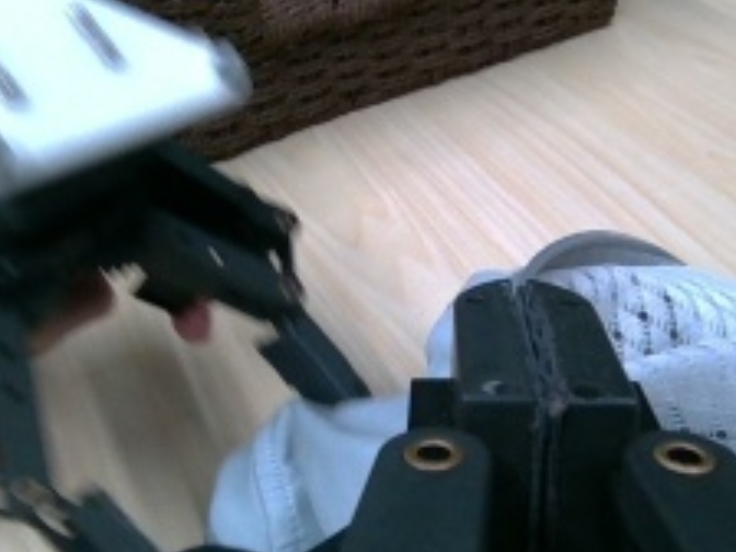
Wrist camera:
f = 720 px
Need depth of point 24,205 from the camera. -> Roughly 0.170m from the viewpoint.
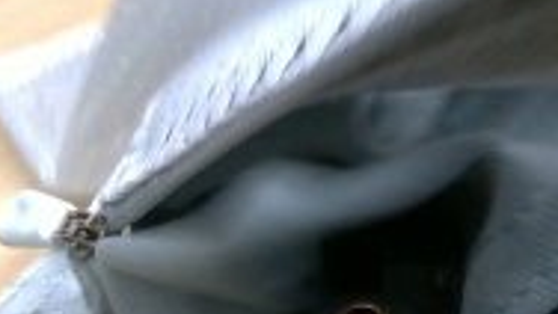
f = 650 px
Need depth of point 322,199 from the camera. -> Roughly 0.080m from the viewpoint.
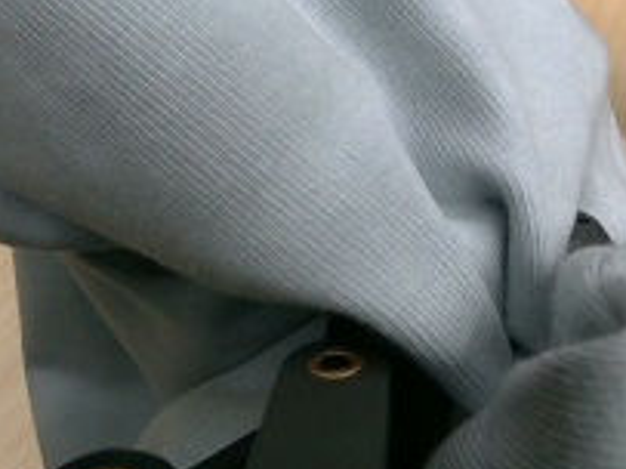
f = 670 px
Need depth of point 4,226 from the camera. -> Roughly 0.096m from the viewpoint.
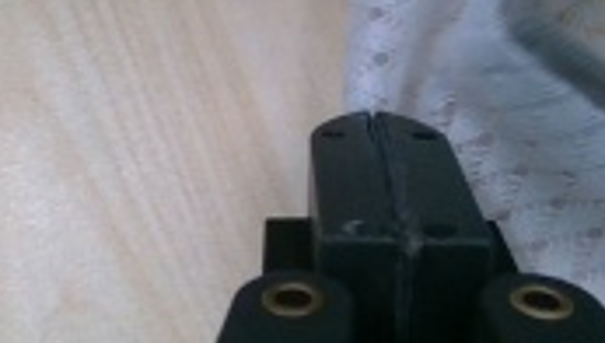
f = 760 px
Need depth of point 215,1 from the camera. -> Roughly 0.128m from the viewpoint.
